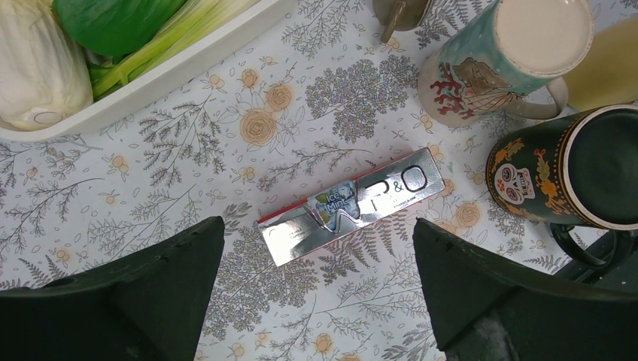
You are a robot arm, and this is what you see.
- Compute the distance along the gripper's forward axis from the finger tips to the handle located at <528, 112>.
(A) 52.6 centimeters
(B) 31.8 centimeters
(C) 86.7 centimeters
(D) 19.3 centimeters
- D
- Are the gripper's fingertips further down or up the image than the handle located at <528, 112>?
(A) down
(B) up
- A
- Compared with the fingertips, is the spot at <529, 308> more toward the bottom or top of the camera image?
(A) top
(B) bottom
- B
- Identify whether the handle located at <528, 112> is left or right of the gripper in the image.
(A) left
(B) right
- B
